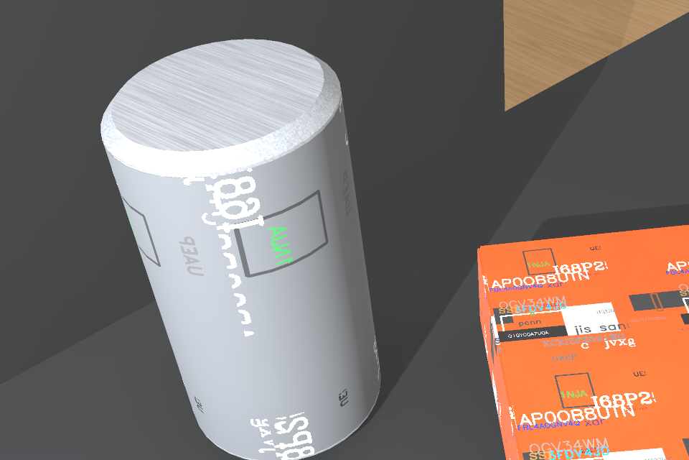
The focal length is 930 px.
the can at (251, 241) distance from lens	24.2cm
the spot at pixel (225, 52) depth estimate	26.8cm
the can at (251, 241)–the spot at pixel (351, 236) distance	3.7cm
